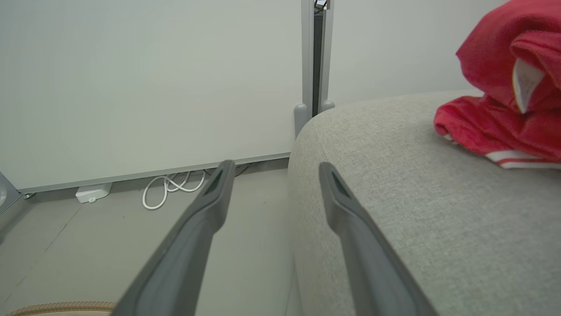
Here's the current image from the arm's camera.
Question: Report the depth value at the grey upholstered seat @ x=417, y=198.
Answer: Roughly 158 mm from the viewpoint.

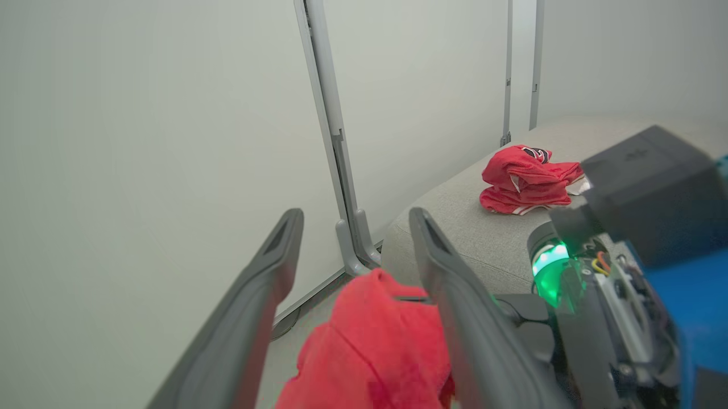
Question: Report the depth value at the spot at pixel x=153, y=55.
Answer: Roughly 465 mm from the viewpoint.

